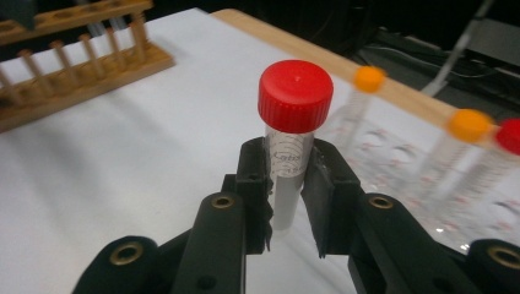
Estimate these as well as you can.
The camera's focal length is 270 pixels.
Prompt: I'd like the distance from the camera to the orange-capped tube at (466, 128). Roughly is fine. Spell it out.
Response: sixteen centimetres

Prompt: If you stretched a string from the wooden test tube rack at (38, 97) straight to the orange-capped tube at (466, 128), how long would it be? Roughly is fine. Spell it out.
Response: forty-three centimetres

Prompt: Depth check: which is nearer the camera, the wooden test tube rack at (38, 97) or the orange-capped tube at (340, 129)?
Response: the orange-capped tube

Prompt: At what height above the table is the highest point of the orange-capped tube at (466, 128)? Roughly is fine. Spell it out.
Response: twelve centimetres

